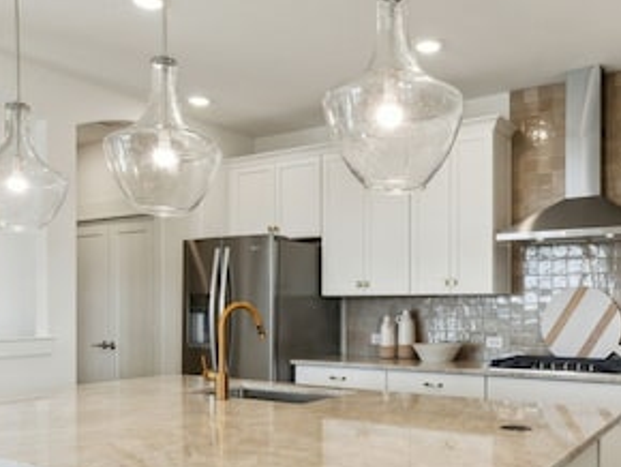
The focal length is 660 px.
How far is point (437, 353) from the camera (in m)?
4.238
